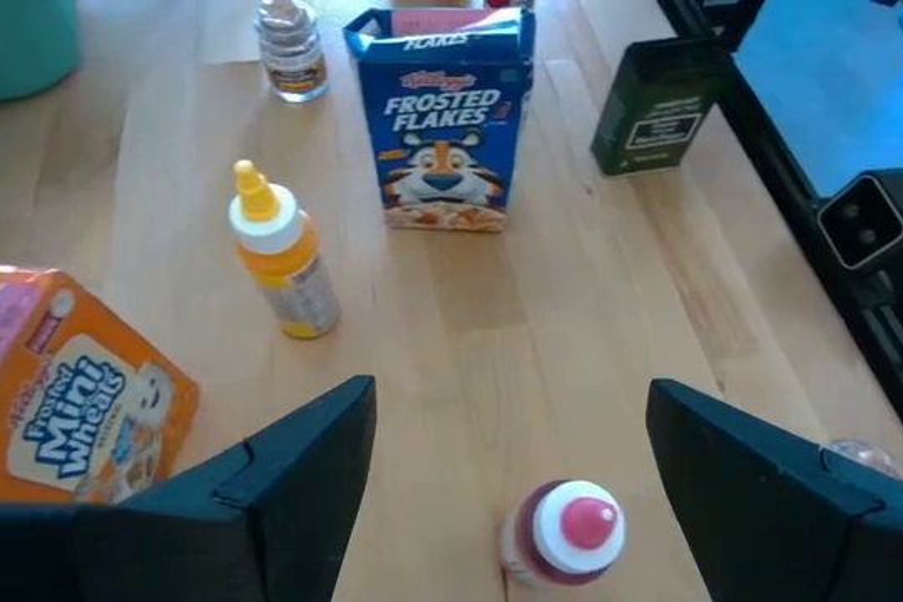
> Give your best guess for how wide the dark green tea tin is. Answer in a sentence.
To fit around the dark green tea tin, the fingers should spread 61 millimetres.
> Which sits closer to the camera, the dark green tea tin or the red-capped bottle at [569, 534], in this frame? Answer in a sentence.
Depth-wise, of the dark green tea tin and the red-capped bottle at [569, 534], the nearer is the red-capped bottle.
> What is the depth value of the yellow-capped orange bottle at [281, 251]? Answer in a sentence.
From the lens, the yellow-capped orange bottle at [281, 251] is about 227 millimetres away.
